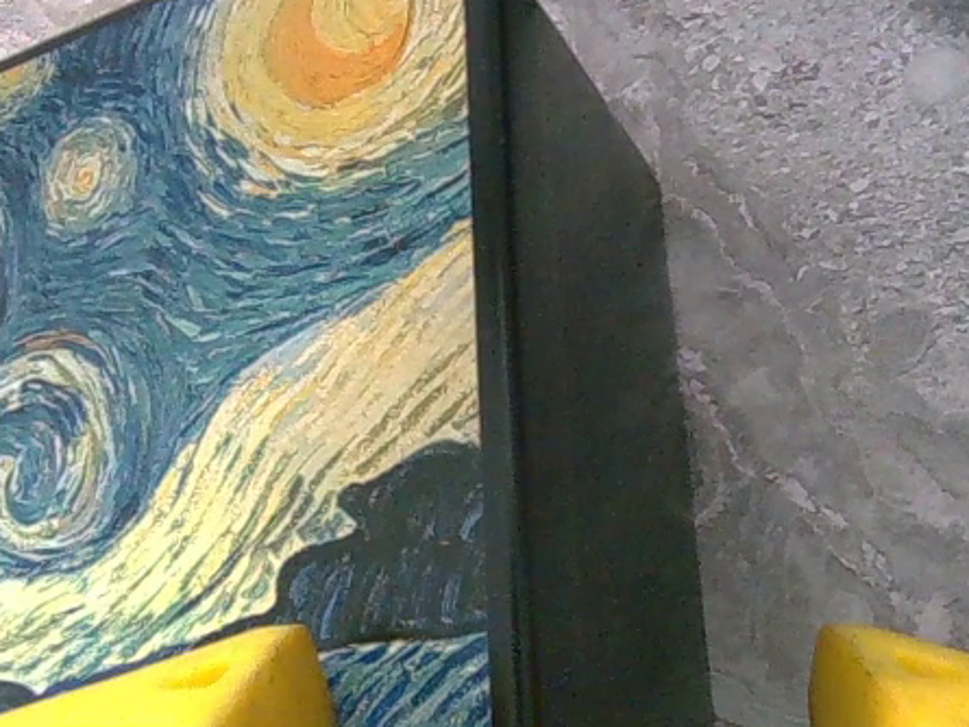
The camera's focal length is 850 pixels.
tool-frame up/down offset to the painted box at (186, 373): 0.02 m up.
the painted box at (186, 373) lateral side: Left.
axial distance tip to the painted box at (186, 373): 0.03 m.
